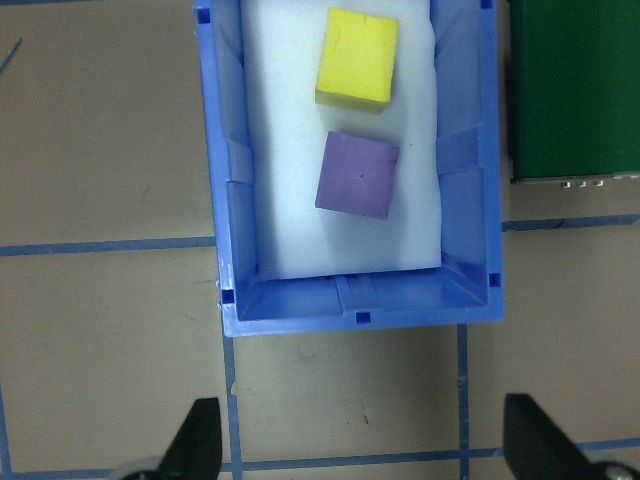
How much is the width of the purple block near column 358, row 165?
0.057 m.
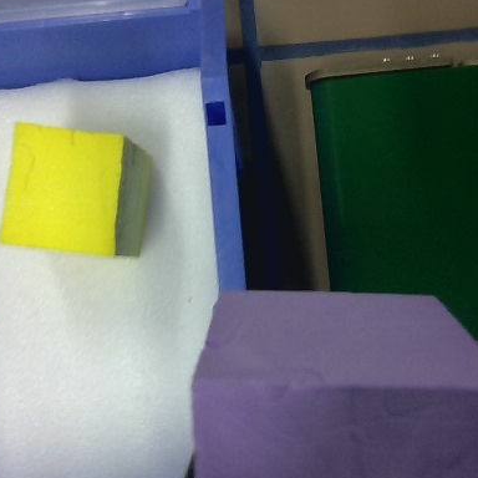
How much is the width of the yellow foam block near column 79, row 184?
0.077 m.
